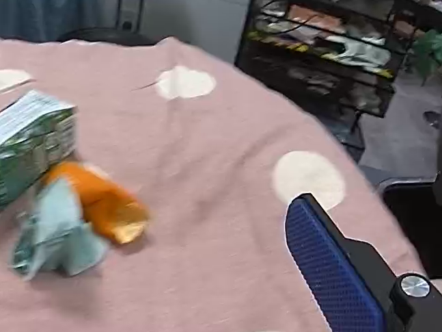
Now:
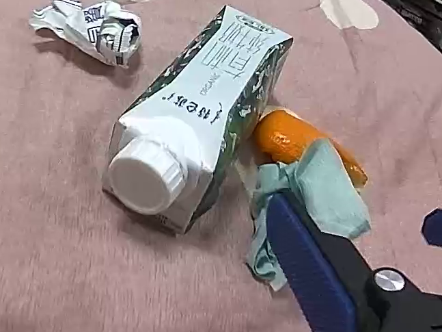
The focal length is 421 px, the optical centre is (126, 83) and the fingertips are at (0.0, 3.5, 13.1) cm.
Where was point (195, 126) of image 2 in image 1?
out of view
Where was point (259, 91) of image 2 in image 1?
[24, 143]
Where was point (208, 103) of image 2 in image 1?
out of view
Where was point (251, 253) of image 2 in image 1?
[11, 253]
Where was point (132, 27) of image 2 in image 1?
out of view
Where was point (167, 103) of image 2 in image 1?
out of view
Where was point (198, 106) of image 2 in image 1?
out of view
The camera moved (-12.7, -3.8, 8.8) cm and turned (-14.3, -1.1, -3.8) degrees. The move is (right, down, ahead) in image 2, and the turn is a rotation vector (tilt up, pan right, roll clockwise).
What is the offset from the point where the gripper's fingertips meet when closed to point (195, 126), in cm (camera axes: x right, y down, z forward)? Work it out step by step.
Match in image 1: out of view, so can't triangulate
Estimated depth ≈ 16.8 cm
Right of the camera = (x − centre x) × depth / focal length = (195 − 126) × 16.8 / 421 = 2.8 cm
Down from the camera = (y − centre y) × depth / focal length = (126 − 83) × 16.8 / 421 = 1.7 cm
Offset = (right, down, depth) − fingertips = (2.8, 1.7, 16.8) − (0.0, 3.5, 13.1) = (2.8, -1.8, 3.7) cm
Is that point where the fingertips would close? no
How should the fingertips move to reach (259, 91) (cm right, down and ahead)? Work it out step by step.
Match in image 1: (24, 143)
Lens distortion: small
Without the rotation = (24, 143) rotated by (14.3, 1.1, 3.8) degrees = (33, 31)
Shift in x = 33 − 259 = -226 px
Pixels from centre = 33 − 126 = -93 px
Depth = (focal length × move right − pixels from centre × move ahead) / shift = (421 × (-12.7) − (-93) × 8.8) / (-226) = (-5346.7 − (-818.4)) / (-226) = -4528.3 / (-226) = 20.0 cm
Right of the camera ≈ 6.6 cm
Down from the camera ≈ 0.4 cm
Offset = (right, down, depth) − fingertips = (6.6, 0.4, 20.0) − (0.0, 3.5, 13.1) = (6.6, -3.1, 6.9) cm
Is that point where the fingertips would close? no
